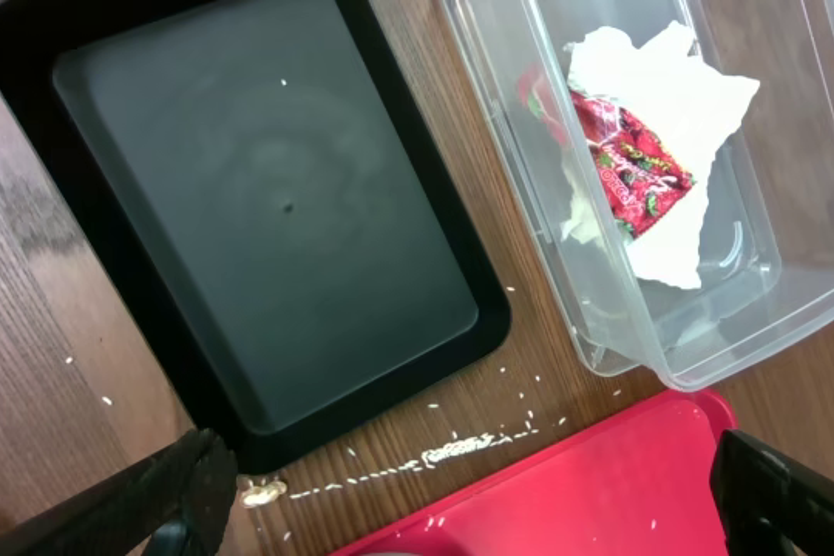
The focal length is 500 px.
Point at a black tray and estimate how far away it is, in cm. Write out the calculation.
Location: (309, 288)
Edges: (100, 258), (407, 89)
Span in pixels = sqrt((407 - 100)**2 + (258 - 89)**2) = 350 px
True span ~ 20.4 cm
Depth = focal length * true span / span in pixels = 500 * 20.4 / 350 = 29.1 cm
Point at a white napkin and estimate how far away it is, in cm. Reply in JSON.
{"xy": [691, 102], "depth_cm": 33.9}
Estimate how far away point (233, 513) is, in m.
0.31
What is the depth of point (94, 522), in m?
0.06
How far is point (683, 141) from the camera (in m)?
0.34
